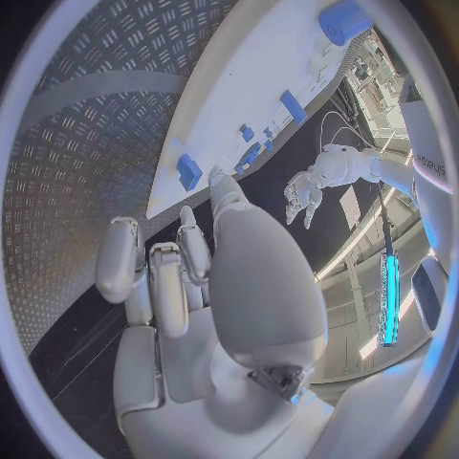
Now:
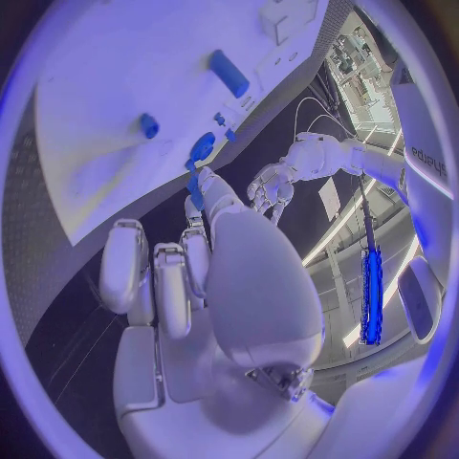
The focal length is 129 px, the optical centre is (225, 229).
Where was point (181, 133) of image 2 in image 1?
[244, 140]
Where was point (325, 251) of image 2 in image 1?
[345, 262]
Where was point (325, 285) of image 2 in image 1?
[344, 298]
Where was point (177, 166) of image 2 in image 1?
[229, 168]
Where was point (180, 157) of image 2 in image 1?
[234, 160]
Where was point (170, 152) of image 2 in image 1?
[232, 155]
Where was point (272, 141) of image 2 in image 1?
[296, 150]
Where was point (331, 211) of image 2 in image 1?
[351, 220]
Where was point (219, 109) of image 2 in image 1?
[268, 124]
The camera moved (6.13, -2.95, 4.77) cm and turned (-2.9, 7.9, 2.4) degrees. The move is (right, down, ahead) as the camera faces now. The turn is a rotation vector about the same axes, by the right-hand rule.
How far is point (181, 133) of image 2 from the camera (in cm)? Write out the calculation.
In image 1: (244, 140)
Lens distortion: too large to triangulate
Estimated depth ≈ 15.5 cm
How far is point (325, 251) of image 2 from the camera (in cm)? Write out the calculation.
In image 1: (345, 262)
Lens distortion: too large to triangulate
Estimated depth ≈ 238.8 cm
